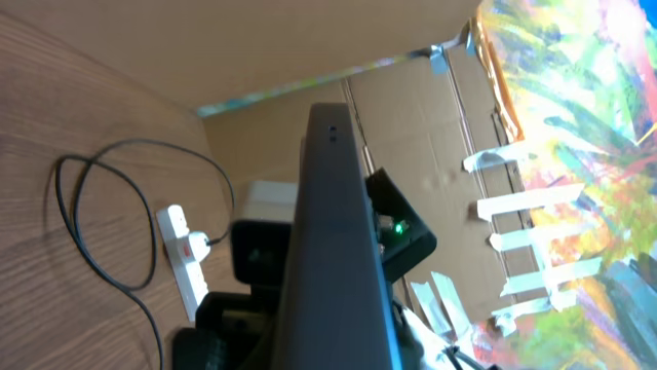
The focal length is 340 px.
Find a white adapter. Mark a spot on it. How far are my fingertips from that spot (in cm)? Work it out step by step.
Where the fingertips would meet: pixel (326, 303), depth ≈ 9.5 cm
White adapter: pixel (188, 248), depth ≈ 56.5 cm
Forward = object depth - fingertip depth = 56.5 - 9.5 = 47.0 cm
Right of the fingertips ≈ -23.9 cm
Down from the fingertips ≈ 7.2 cm
Total distance = sqrt(forward^2 + right^2 + down^2) = sqrt(47.0^2 + (-23.9)^2 + 7.2^2) = 53.2 cm
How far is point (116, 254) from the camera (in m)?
0.446
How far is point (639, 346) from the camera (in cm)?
95.3
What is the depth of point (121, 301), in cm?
42.9
